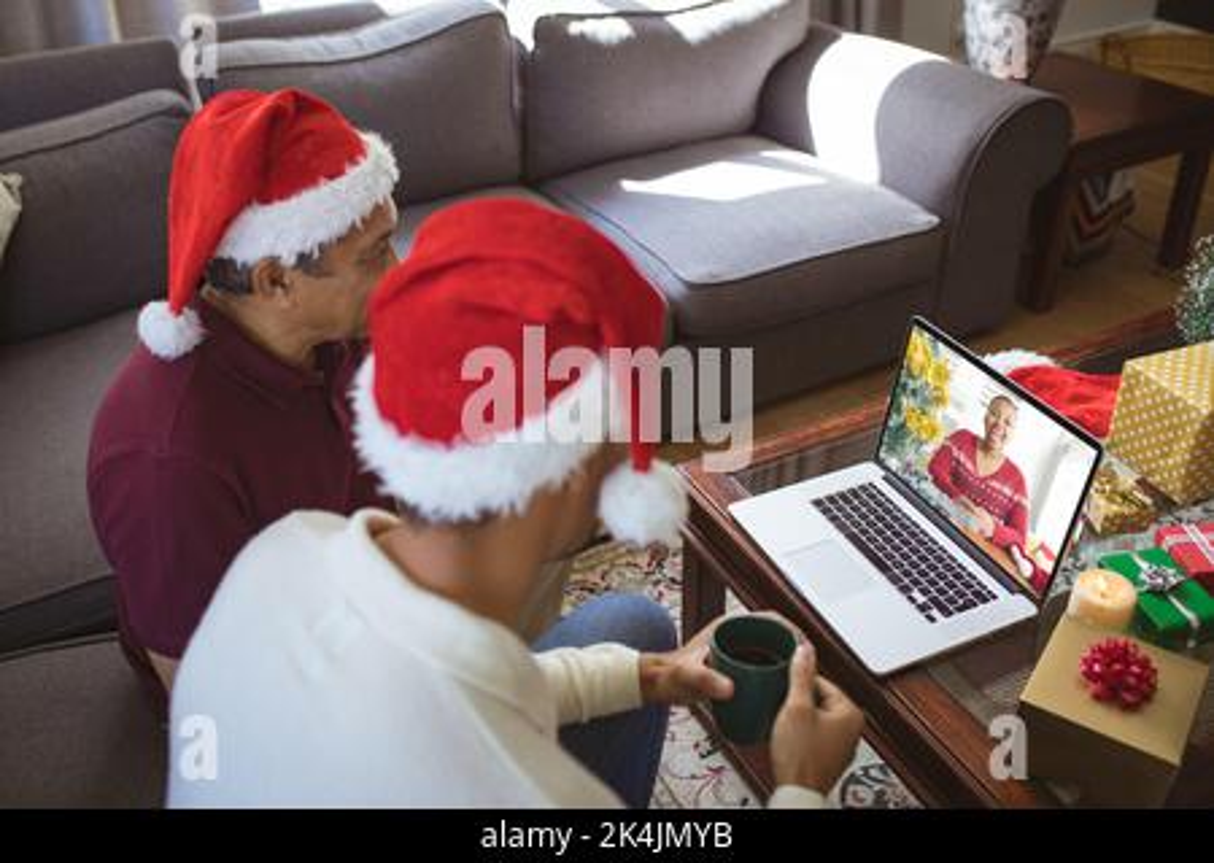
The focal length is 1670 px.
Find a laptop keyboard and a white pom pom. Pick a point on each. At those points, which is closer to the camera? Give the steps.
Laptop keyboard: pixel (905, 554), depth ≈ 188.3 cm
White pom pom: pixel (643, 505), depth ≈ 144.3 cm
Depths: 144.3 < 188.3
Closer to the camera: white pom pom
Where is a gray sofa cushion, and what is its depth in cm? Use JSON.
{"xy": [756, 233], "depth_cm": 266.7}
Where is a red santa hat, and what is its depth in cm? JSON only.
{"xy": [548, 362], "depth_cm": 136.2}
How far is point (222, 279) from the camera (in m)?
1.752
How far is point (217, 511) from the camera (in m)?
1.681
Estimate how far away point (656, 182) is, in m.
2.878
